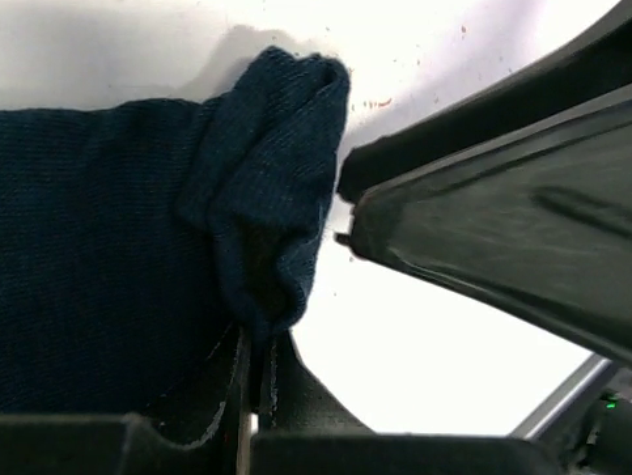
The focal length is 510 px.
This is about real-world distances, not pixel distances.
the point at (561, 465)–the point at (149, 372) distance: 0.365 m
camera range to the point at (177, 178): 0.122 m
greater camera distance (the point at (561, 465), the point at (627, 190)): The point at (561, 465)
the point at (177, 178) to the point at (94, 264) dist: 0.028 m
